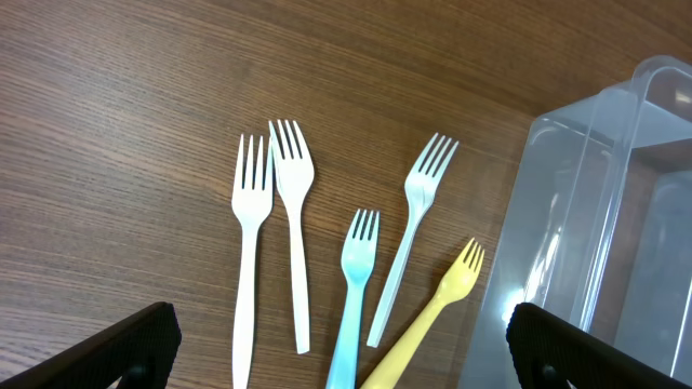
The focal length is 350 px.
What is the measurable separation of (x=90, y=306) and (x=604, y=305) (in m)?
0.411

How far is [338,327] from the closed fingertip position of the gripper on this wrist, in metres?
0.176

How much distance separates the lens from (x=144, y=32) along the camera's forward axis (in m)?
0.231

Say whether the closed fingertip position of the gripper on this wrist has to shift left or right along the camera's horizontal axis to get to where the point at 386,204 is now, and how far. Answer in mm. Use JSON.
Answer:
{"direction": "right", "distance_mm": 32}

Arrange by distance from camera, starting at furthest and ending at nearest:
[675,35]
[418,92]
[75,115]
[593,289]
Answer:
1. [675,35]
2. [418,92]
3. [75,115]
4. [593,289]

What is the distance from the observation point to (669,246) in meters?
0.336

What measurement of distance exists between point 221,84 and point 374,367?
23.6 cm

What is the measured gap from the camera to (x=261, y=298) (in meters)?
0.246

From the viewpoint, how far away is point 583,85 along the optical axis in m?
0.317

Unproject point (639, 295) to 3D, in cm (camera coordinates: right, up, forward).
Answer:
(27.6, -9.4, 32.6)

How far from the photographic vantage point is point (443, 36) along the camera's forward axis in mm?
284

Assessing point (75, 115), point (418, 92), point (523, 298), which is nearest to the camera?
point (75, 115)

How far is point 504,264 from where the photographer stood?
0.293 m

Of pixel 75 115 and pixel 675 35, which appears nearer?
pixel 75 115

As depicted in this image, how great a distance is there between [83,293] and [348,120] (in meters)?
0.210

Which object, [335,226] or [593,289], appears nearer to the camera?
[593,289]

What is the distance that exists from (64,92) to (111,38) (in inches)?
1.80

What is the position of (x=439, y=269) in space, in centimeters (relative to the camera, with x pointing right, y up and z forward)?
(7.4, -5.9, 27.9)

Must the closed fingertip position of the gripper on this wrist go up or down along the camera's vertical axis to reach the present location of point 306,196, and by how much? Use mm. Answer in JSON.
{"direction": "up", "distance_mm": 33}

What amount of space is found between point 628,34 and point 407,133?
0.252 m

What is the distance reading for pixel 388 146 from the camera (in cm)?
27.0

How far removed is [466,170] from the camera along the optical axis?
0.286 meters

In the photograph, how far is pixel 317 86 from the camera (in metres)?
0.258

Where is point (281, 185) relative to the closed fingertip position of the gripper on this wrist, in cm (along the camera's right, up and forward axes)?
(-4.4, 4.1, 15.0)

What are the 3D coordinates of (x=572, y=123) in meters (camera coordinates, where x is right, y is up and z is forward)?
(0.197, 0.063, 0.303)

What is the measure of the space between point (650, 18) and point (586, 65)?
0.093 metres

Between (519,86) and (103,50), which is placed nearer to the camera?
(103,50)
